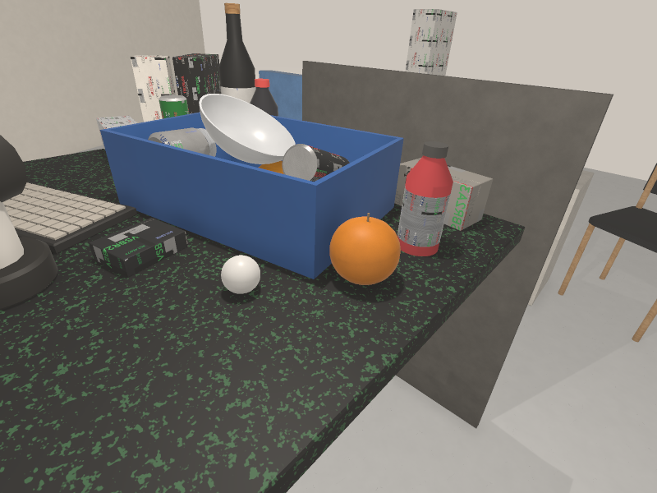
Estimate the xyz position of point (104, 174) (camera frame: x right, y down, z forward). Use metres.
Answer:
(-0.441, -0.142, 0.713)

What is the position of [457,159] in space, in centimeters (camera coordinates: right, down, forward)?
(35.0, -23.6, 98.6)

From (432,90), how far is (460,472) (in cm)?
115.5

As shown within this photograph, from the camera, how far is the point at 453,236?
551 mm

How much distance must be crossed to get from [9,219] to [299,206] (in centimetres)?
30.5

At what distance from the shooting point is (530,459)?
119.5cm

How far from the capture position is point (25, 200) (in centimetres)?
55.5

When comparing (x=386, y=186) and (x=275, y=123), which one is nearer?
(x=386, y=186)

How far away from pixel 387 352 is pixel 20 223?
0.517 meters

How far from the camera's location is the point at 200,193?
18.91 inches

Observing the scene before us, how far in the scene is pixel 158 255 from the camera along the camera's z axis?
45.3 cm

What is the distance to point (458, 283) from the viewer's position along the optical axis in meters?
0.444

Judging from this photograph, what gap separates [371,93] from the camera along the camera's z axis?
1.089m

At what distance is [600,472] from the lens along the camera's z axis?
1.167 meters

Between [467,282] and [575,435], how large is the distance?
49.19 inches

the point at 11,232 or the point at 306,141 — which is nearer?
the point at 11,232

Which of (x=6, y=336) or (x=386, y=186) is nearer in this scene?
(x=6, y=336)

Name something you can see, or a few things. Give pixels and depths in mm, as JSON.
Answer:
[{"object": "can", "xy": [310, 162], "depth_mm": 466}, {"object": "bottle", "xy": [425, 201], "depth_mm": 456}, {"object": "bowl", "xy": [244, 129], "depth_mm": 600}, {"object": "ball", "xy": [241, 274], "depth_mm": 384}]
